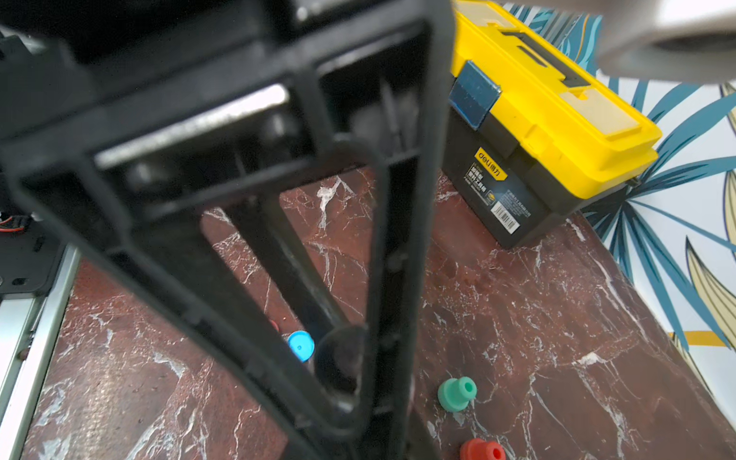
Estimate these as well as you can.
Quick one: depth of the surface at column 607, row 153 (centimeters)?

33.5

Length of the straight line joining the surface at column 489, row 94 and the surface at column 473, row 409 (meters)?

0.336

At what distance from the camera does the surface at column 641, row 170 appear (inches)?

15.6

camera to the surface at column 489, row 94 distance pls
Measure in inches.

15.9

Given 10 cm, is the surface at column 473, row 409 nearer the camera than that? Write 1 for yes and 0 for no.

0

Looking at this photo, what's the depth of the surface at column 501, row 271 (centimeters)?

44.5

